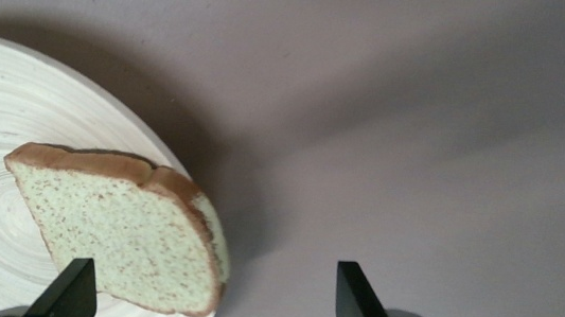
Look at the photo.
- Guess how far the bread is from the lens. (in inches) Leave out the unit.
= 9.7
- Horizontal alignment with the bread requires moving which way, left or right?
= left
